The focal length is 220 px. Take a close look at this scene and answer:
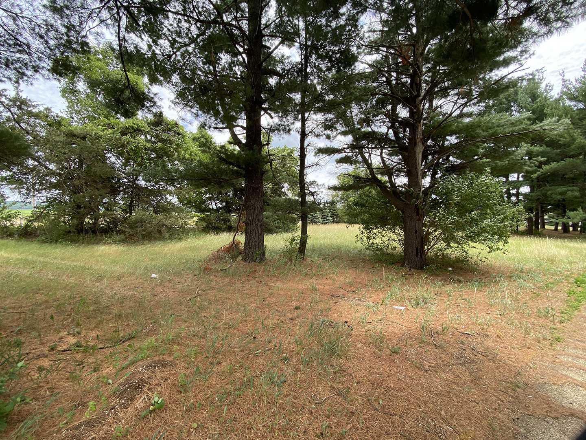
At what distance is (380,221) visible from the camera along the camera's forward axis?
763 centimetres

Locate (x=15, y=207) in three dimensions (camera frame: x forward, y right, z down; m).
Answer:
(11.37, -14.39, -0.66)

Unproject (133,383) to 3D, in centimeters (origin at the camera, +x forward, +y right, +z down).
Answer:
(186, -135, 138)

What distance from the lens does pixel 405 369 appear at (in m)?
2.23

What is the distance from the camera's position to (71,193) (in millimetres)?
10719

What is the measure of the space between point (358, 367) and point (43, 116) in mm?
14494

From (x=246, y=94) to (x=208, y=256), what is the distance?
17.7ft

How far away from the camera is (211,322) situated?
313 centimetres

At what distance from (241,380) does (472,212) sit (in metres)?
6.56

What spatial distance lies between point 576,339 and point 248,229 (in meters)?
6.43

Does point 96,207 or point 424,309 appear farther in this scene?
point 96,207

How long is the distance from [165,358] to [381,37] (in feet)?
18.0

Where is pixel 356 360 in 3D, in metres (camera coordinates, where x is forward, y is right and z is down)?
(2.36, 0.68, 1.51)

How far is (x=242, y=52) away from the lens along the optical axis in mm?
5871

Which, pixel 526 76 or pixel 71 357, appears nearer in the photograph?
pixel 71 357

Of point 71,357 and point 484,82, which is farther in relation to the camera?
point 484,82

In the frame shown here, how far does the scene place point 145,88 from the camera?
4.85 metres

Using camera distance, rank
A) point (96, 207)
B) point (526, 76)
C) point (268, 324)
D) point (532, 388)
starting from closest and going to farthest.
point (532, 388) < point (268, 324) < point (526, 76) < point (96, 207)

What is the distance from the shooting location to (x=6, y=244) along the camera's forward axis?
30.8ft

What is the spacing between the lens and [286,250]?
7.64m

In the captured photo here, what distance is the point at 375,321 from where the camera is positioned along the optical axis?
3.30 m

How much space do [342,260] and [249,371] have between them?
6.02m

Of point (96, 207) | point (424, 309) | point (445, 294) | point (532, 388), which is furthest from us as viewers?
point (96, 207)
